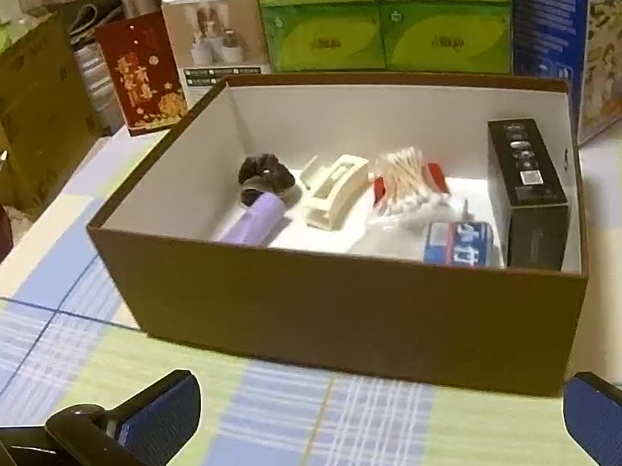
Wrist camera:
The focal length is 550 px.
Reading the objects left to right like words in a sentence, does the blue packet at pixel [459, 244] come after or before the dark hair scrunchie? After.
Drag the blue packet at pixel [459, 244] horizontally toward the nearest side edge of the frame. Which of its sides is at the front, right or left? Right.
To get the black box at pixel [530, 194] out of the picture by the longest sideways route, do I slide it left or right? Left.
